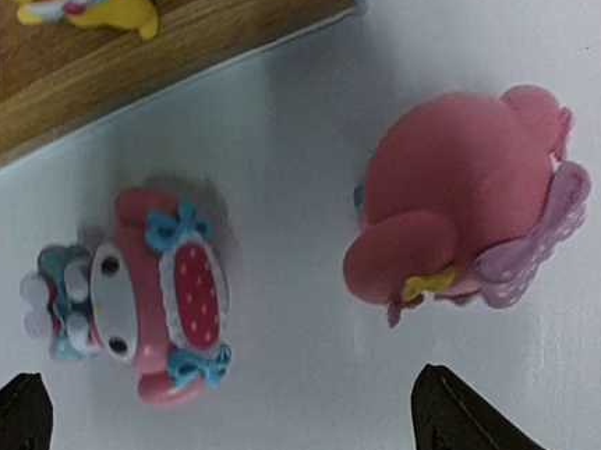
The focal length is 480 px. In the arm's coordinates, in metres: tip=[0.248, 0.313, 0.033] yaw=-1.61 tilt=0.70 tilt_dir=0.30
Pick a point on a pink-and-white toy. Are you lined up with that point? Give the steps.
Pink-and-white toy: at (138, 300)
Where the gripper would land if lowered vertically: (267, 362)
Error right in the picture ~ -0.023 m
Error up in the picture ~ 0.022 m
Picture right, in the arm's axes = (cos(yaw), sin(yaw)) = (cos(-1.61), sin(-1.61)) = (-0.039, -0.999)
Picture up, in the arm's axes = (-sin(yaw), cos(yaw)) = (0.999, -0.039)
Move = error right * picture right + error up * picture up = -0.023 * (-0.039, -0.999) + 0.022 * (0.999, -0.039) = (0.023, 0.022) m
New position = tip + move = (0.248, 0.313) + (0.023, 0.022) = (0.271, 0.335) m
Distance to move = sqrt(0.023**2 + 0.022**2) = 0.032 m
Lined up (within 0.02 m)? 0.032 >= 0.02, so no
